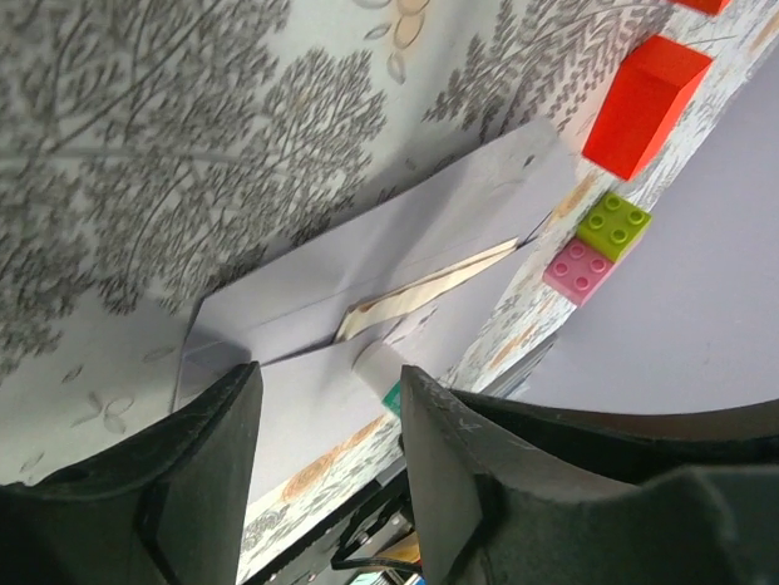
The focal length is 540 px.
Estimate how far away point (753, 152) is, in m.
0.517
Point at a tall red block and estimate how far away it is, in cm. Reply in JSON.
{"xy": [664, 68], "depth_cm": 20.5}
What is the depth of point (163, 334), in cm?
11.4
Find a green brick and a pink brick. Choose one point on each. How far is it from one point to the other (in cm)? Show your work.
Green brick: at (612, 226), depth ~ 34.4 cm
Pink brick: at (578, 270), depth ~ 35.9 cm
Offset across the image ~ 3.1 cm
Depth offset = 35.9 - 34.4 = 1.5 cm
Total distance = sqrt(offset across the image**2 + depth offset**2) = sqrt(3.1**2 + 1.5**2) = 3.4 cm
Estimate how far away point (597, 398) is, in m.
0.710
